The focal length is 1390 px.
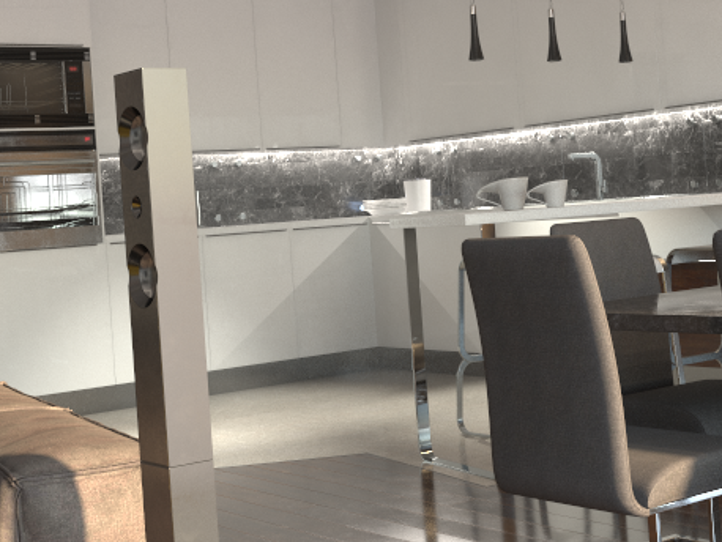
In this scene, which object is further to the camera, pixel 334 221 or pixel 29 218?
pixel 334 221

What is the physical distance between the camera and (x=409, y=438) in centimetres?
629

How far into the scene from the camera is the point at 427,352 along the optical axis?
8686 mm

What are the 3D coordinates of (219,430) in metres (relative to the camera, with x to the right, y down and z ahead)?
(-0.70, 0.79, 6.96)

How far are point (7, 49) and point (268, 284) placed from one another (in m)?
2.10

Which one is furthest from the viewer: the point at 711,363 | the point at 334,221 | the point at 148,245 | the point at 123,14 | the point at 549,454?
the point at 334,221

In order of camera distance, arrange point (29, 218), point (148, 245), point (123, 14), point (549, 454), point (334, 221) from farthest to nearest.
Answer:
1. point (334, 221)
2. point (123, 14)
3. point (29, 218)
4. point (549, 454)
5. point (148, 245)

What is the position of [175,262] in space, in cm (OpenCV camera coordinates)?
(-27, -1, 205)

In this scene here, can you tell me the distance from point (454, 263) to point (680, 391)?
15.1 feet

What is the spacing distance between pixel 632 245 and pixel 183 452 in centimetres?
227

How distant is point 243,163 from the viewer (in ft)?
30.0

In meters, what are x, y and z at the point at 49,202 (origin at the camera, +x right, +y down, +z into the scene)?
(-1.72, -0.38, 7.79)

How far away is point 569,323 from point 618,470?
302 mm

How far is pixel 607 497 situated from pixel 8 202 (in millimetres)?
5524

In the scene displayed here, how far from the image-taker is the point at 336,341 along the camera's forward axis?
29.1 feet

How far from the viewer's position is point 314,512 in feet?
16.1

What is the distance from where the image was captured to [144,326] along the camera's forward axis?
2.07 meters

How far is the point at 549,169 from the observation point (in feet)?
28.1

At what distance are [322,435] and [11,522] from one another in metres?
4.28

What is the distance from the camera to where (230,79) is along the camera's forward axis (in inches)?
344

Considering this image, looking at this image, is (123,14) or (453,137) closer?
(123,14)

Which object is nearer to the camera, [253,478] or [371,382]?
[253,478]

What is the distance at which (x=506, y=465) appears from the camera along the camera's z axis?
299 centimetres
